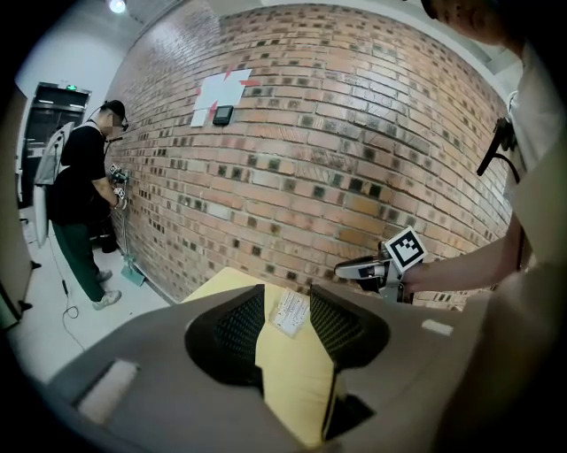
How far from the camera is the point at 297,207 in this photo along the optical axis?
48.7cm

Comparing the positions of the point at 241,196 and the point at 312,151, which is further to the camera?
the point at 241,196

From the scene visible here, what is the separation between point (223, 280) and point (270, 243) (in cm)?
26.0

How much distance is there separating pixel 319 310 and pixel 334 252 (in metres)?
0.441

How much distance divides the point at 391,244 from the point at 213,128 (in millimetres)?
754

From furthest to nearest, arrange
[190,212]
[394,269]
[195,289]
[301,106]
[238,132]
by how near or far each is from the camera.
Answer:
[195,289] → [190,212] → [238,132] → [301,106] → [394,269]

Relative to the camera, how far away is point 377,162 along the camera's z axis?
0.390 metres

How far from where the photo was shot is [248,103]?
1.422ft

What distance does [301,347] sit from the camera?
0.322 m

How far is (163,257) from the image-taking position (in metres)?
0.752

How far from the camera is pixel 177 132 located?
529 millimetres

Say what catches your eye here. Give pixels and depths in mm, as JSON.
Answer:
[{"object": "card holder", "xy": [290, 313], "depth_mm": 364}]

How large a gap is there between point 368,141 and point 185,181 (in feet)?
2.719

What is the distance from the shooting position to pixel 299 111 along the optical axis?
40.7 cm

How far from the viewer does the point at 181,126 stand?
518 millimetres

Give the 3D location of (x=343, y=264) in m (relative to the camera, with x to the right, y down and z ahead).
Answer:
(0.137, 0.096, 0.289)

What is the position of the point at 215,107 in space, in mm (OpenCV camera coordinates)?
(-320, -545, 462)

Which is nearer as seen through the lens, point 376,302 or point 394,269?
point 376,302
